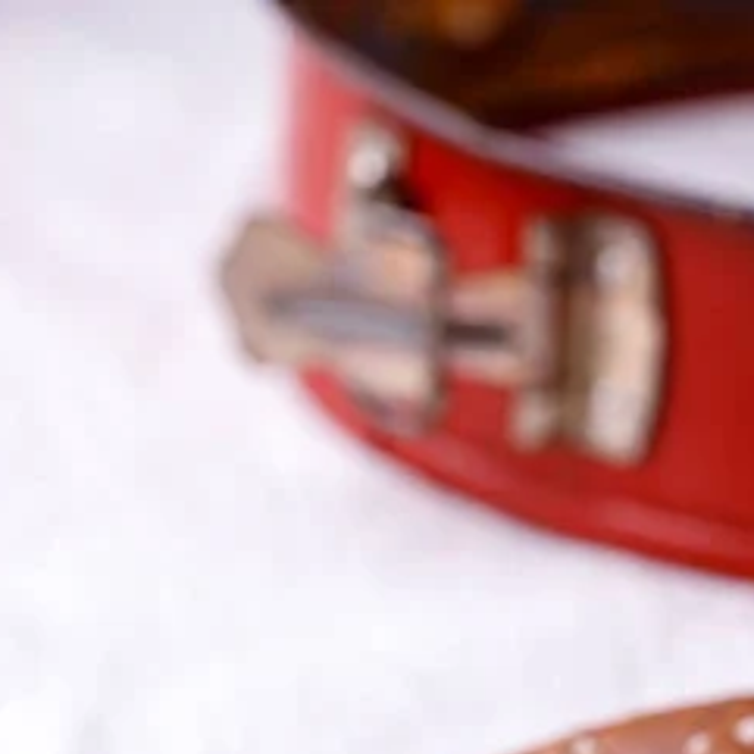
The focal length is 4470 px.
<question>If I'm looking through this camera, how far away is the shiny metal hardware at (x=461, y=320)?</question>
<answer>about 76 centimetres</answer>
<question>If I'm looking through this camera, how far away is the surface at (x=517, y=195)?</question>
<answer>about 75 centimetres</answer>
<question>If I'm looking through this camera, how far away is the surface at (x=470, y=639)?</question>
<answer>about 77 centimetres</answer>
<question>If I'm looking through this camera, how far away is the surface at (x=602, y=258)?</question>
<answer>about 75 centimetres</answer>
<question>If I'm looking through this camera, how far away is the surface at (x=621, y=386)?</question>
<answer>about 76 centimetres</answer>
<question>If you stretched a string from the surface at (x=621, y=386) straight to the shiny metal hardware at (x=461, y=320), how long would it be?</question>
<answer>about 3 centimetres</answer>
